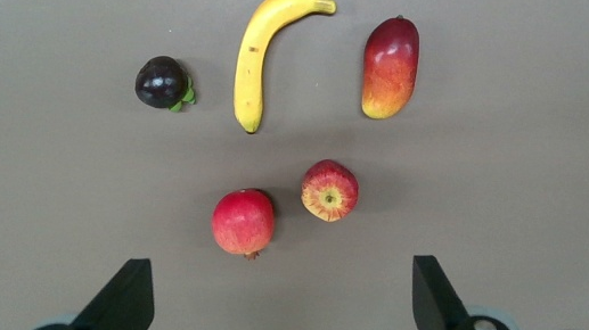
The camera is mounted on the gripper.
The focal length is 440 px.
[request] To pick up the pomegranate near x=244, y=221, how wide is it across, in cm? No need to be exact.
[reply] 8 cm
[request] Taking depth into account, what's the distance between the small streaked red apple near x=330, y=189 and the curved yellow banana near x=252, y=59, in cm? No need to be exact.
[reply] 18 cm
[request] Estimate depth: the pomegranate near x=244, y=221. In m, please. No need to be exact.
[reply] 0.52 m
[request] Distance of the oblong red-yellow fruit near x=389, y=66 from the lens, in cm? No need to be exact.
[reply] 50 cm
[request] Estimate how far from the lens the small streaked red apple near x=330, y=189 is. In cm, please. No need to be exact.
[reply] 52 cm
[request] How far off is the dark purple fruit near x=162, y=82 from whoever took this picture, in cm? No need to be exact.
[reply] 51 cm
